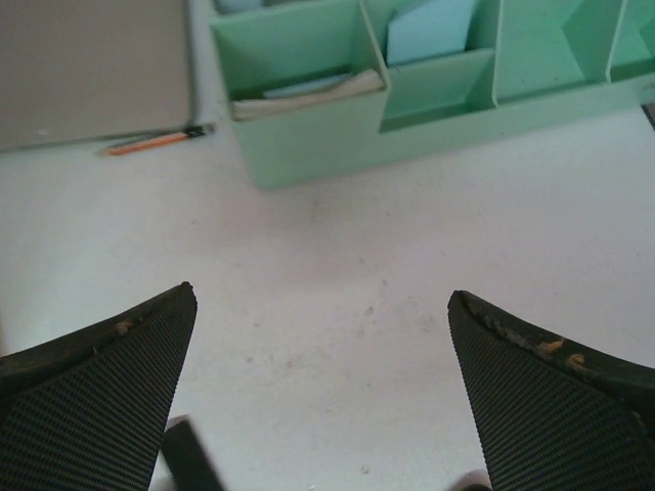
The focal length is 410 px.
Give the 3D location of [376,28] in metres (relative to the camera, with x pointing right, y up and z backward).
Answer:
(0.030, 0.136, -0.246)

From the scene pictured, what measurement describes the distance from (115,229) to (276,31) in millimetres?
171

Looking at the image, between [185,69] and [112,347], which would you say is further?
[185,69]

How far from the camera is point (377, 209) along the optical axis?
289 mm

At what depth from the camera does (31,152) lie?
0.294 meters

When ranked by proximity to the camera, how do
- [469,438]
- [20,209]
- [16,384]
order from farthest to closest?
[20,209]
[469,438]
[16,384]

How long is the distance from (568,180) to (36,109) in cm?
39.6

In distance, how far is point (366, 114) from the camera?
0.231 metres

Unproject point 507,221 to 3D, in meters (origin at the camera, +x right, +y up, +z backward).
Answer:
(0.130, 0.021, -0.290)

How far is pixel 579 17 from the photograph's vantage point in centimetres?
27.6

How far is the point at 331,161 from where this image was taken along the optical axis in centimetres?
27.2

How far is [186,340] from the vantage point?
0.137 m

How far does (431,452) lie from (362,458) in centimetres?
4.3

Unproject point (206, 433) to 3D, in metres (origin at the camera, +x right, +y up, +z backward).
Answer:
(-0.075, -0.114, -0.250)

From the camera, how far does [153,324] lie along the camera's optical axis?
0.111 m

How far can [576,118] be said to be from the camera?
0.307 m

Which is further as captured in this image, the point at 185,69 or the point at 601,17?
the point at 185,69

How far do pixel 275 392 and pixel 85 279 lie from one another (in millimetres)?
149

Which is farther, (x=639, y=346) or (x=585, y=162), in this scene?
(x=585, y=162)

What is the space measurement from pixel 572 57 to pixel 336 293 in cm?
23.9

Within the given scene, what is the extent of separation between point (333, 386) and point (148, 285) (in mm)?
139

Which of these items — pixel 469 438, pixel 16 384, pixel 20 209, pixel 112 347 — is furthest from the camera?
pixel 20 209

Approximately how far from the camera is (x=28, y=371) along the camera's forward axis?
0.236ft
